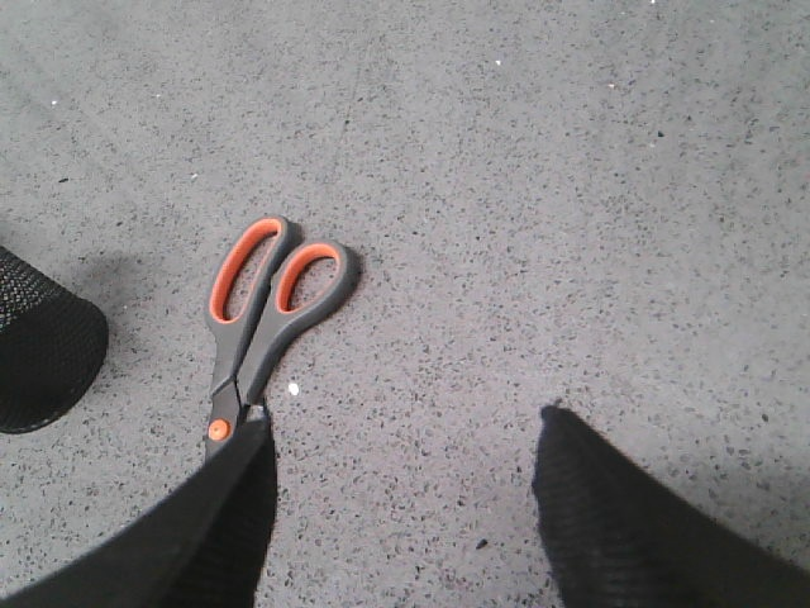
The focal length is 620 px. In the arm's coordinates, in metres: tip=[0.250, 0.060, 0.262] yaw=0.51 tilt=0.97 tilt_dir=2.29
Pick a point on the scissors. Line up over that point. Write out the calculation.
Scissors: at (255, 338)
Spot straight below the gripper: (529, 577)
Gap right in the picture ≈ -0.118 m
Gap up in the picture ≈ 0.113 m
Picture right, in the arm's axes = (cos(yaw), sin(yaw)) = (cos(0.51), sin(0.51)) = (0.873, 0.488)
Picture up, in the arm's axes = (-sin(yaw), cos(yaw)) = (-0.488, 0.873)
Move = gap right × picture right + gap up × picture up = -0.118 × (0.873, 0.488) + 0.113 × (-0.488, 0.873) = (-0.158, 0.041) m
Target = tip + move = (0.250, 0.060) + (-0.158, 0.041) = (0.092, 0.101) m
Length of the move = √((-0.158)² + 0.041²) = 0.163 m
Lined up before moving (within 0.02 m)? 0.163 ≥ 0.02, so no
